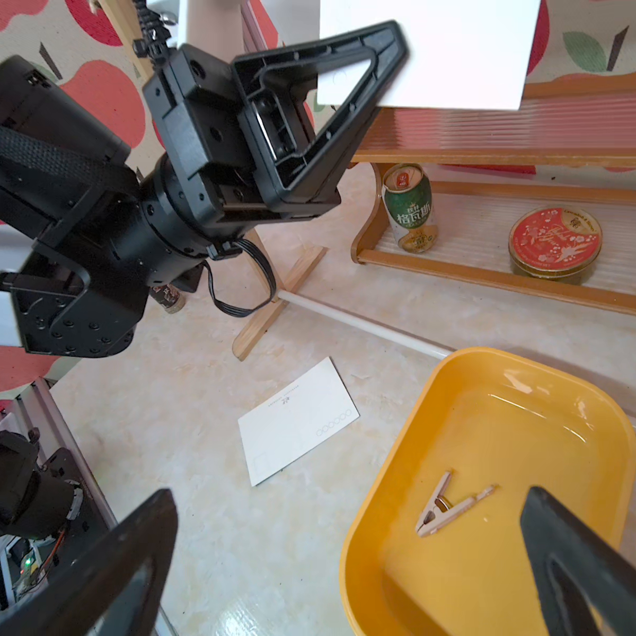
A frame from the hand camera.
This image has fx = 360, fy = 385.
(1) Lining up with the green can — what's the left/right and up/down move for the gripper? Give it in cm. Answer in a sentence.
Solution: Along its own axes, the gripper should go toward the green can by 7.7 centimeters to the right and 1.2 centimeters up.
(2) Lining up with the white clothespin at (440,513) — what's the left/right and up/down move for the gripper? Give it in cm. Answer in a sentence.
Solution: Along its own axes, the gripper should go toward the white clothespin at (440,513) by 8.5 centimeters to the right and 21.4 centimeters down.
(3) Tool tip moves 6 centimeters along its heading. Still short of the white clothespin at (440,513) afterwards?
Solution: yep
